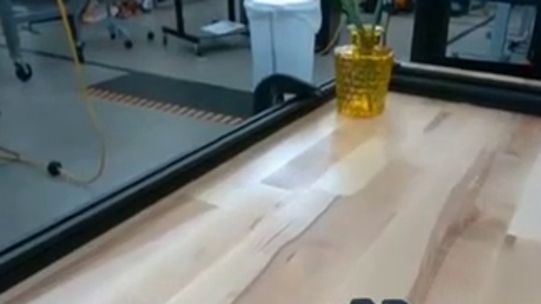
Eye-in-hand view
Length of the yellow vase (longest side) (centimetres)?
10.2 cm
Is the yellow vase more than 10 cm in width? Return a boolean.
false
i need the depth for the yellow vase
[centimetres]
63.5 cm
